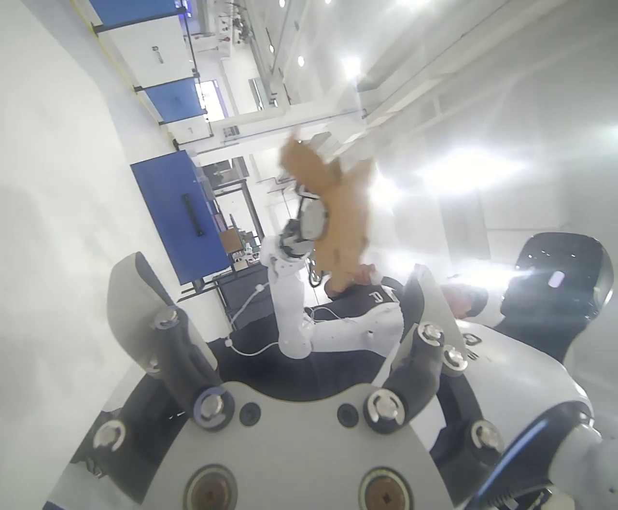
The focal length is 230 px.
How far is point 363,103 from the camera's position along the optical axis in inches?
219.80

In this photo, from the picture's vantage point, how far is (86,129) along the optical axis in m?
0.424

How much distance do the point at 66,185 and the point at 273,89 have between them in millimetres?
6801

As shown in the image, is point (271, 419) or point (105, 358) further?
point (105, 358)

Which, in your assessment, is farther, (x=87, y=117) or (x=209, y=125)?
(x=209, y=125)

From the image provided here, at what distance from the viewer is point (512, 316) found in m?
0.441

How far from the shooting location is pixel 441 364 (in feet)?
0.245

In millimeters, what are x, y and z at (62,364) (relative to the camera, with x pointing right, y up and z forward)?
(-233, -108, 208)

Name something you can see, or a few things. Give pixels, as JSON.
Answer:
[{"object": "carton", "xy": [340, 217]}]

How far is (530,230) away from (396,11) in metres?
4.408

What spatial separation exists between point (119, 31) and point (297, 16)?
11.397 feet

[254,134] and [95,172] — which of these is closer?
[95,172]

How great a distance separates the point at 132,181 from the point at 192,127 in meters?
5.526

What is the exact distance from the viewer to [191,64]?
3.501m

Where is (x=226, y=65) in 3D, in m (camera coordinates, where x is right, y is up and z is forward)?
(-1.911, 4.919, 5.757)

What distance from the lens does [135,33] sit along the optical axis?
2.673 metres

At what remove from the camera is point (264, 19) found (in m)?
5.108

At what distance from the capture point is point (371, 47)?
4.289 m
